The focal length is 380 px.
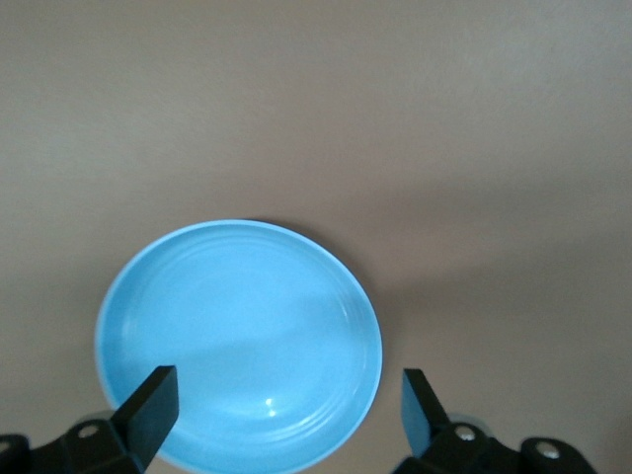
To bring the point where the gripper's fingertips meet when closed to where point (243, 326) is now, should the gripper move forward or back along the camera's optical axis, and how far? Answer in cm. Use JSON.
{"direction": "forward", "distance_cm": 11.8}

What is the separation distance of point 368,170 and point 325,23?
3.92 inches

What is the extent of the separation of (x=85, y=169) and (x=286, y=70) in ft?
0.51

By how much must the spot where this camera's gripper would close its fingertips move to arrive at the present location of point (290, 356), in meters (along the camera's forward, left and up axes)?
(0.122, 0.010, -0.029)

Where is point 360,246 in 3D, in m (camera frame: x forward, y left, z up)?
(0.276, -0.031, -0.006)

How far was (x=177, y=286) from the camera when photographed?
0.900ft

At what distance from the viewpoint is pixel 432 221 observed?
273 millimetres

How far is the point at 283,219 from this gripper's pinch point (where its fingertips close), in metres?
0.13

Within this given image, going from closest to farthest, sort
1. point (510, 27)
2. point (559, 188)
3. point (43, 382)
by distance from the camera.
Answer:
point (510, 27), point (559, 188), point (43, 382)

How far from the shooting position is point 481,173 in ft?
0.88

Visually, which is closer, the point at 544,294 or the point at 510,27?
the point at 510,27

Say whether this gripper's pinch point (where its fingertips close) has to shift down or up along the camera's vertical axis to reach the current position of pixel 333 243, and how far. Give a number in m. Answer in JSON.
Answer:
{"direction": "up", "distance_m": 0.056}

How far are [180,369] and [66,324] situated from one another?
0.305 feet

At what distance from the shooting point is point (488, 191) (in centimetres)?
26.9

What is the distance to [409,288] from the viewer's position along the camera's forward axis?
283 millimetres

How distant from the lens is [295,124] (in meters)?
0.26

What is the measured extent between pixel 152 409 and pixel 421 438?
88mm

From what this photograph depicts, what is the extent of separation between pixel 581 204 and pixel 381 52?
0.18m

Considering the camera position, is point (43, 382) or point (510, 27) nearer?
point (510, 27)

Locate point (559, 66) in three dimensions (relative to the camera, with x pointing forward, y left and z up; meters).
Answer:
(0.253, -0.161, 0.115)

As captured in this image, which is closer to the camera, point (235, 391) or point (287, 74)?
point (287, 74)

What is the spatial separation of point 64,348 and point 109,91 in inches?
7.65

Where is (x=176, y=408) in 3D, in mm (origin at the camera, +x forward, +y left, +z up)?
(151, 57, -68)

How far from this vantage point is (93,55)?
25.0cm

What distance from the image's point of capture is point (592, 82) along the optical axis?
0.26 meters

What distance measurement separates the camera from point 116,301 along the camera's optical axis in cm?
26.2

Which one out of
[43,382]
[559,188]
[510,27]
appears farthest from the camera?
[43,382]
